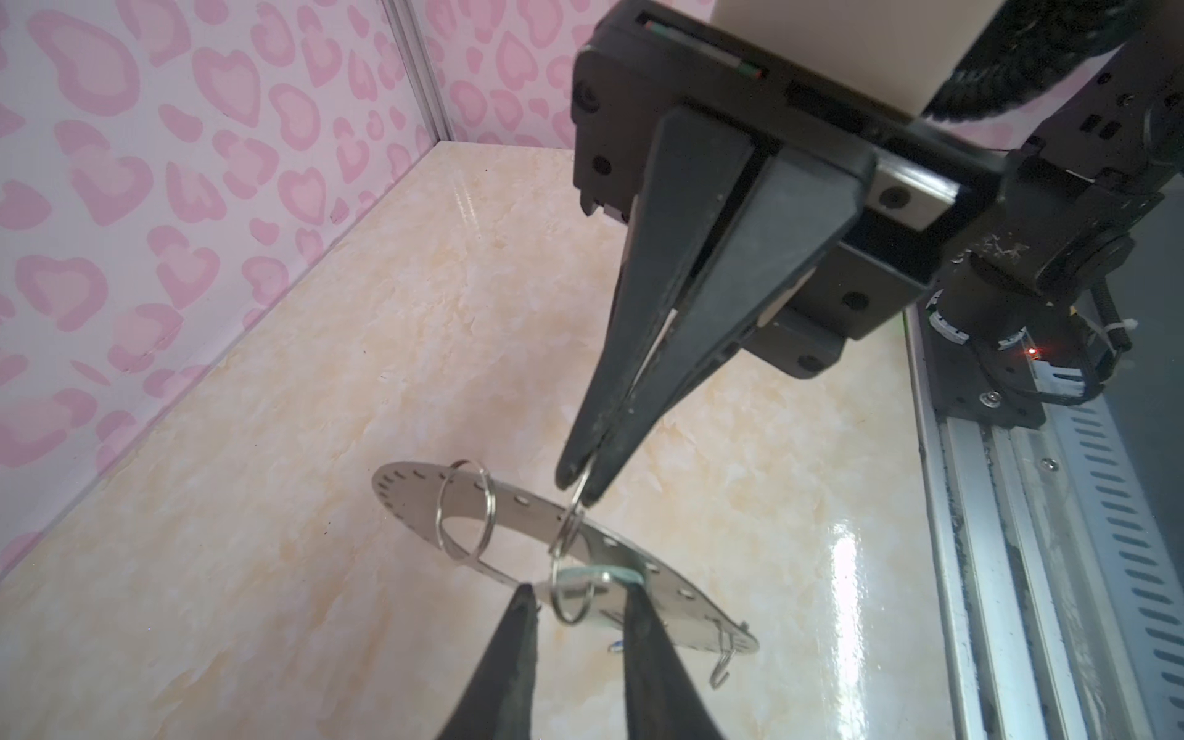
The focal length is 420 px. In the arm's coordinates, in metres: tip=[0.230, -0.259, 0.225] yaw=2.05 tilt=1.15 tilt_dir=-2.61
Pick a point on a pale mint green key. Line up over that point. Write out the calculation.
Pale mint green key: at (602, 572)
Going straight down, the gripper lands at: (585, 614)
Gap right in the picture ~ 0.005 m
Gap up in the picture ~ 0.005 m
Picture right, in the arm's axes = (cos(yaw), sin(yaw)) = (cos(2.05), sin(2.05)) = (-0.461, 0.887)
Picture up, in the arm's axes = (-sin(yaw), cos(yaw)) = (-0.887, -0.461)
Move = gap right * picture right + gap up * picture up = 0.005 * (-0.461, 0.887) + 0.005 * (-0.887, -0.461) = (-0.007, 0.002) m
Goal = tip + move = (0.230, -0.259) + (-0.007, 0.002) = (0.223, -0.257) m
Distance to move = sqrt((-0.007)**2 + 0.002**2) = 0.007 m
Already lined up (within 0.02 m)? 0.007 < 0.02, so yes
